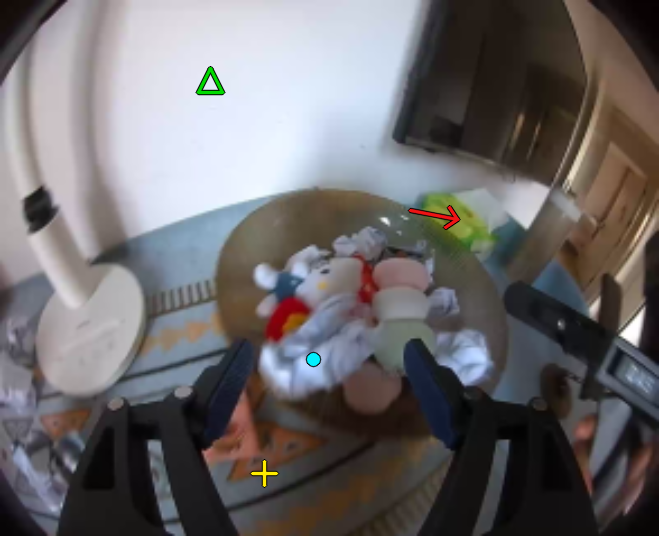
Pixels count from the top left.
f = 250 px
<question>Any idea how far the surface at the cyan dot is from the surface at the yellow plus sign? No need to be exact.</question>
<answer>4 in</answer>
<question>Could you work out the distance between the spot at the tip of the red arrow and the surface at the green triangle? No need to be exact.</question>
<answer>16 in</answer>
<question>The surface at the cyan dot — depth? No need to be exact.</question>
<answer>5 in</answer>
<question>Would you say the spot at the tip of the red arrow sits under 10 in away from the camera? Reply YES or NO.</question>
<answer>NO</answer>
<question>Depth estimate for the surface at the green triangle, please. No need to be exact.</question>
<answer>7 in</answer>
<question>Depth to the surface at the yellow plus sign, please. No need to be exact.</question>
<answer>6 in</answer>
